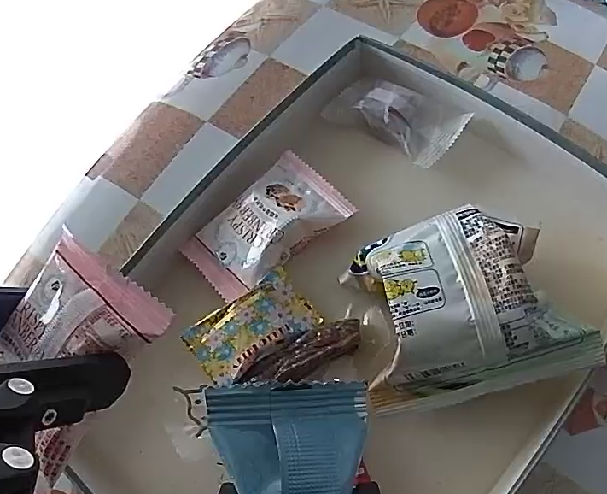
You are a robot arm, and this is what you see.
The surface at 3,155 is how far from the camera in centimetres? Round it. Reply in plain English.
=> Depth: 121 cm.
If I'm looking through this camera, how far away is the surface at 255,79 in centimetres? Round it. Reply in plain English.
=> About 34 cm.
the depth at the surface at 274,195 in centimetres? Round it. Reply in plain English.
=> About 27 cm.
